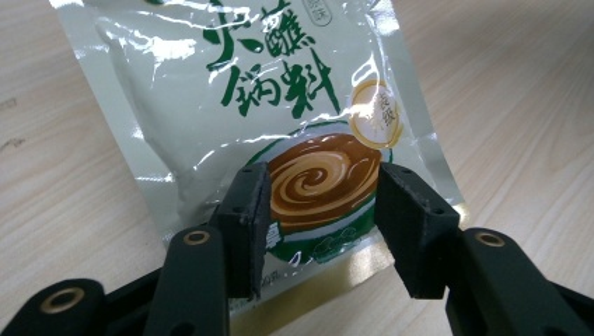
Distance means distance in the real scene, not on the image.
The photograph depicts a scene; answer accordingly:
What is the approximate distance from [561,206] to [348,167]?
126 millimetres

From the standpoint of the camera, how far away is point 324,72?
12.7cm

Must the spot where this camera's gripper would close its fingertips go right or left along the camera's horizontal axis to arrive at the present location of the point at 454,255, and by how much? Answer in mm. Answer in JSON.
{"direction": "right", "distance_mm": 27}

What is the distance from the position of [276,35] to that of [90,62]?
70 millimetres

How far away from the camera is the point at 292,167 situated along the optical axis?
0.124 meters

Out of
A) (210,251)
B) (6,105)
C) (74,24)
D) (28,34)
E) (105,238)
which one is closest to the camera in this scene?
(210,251)

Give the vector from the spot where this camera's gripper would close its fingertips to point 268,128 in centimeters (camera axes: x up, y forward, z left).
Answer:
(2.4, 0.9, 2.1)

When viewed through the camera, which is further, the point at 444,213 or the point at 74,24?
the point at 74,24

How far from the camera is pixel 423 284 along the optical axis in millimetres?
77

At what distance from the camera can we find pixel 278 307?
0.126m

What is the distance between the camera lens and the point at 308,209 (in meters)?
0.127

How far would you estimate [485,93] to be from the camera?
196 millimetres

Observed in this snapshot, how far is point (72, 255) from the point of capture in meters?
0.127

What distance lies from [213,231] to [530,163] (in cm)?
18.5

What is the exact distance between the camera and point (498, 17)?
23.5cm

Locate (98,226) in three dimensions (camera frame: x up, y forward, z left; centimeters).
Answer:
(-2.6, 13.4, 8.8)

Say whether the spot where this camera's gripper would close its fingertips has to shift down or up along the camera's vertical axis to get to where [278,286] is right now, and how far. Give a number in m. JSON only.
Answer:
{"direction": "down", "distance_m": 0.043}

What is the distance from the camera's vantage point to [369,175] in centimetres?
13.2

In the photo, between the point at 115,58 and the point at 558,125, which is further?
the point at 558,125

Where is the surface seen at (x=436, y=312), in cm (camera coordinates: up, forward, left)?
(-6.2, 13.0, -6.0)

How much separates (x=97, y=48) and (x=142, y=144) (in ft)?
0.127

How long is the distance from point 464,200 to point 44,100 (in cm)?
23.0

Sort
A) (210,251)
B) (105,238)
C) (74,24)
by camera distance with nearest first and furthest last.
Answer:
1. (210,251)
2. (74,24)
3. (105,238)

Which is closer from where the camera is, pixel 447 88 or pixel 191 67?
pixel 191 67

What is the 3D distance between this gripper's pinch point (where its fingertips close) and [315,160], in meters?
0.016

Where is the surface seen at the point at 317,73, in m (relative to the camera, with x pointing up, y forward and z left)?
(0.040, 0.127, -0.008)
